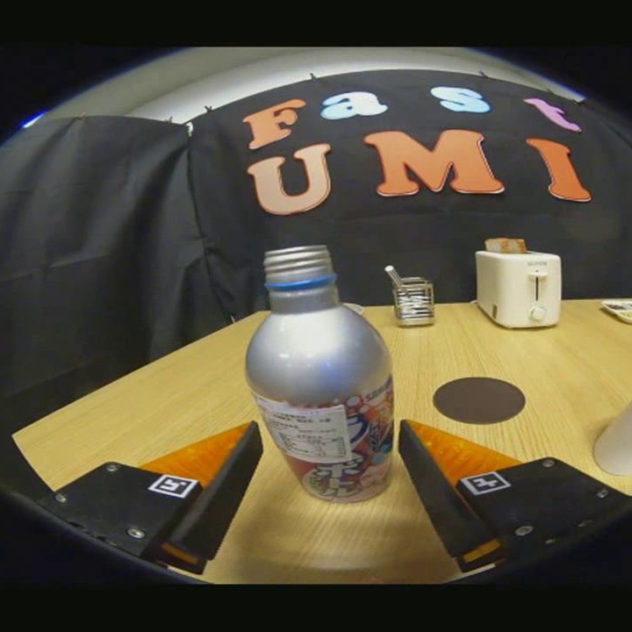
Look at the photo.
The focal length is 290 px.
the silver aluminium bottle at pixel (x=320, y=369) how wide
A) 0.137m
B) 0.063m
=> B
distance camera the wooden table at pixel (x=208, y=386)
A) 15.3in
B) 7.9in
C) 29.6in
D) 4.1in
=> A
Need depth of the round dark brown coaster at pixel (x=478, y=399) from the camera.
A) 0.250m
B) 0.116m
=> A
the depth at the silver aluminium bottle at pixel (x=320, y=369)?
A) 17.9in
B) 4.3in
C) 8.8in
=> B
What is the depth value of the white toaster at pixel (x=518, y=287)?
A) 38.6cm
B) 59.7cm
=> A
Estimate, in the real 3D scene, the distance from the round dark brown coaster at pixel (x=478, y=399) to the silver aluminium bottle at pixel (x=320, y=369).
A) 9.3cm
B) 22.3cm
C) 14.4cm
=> B
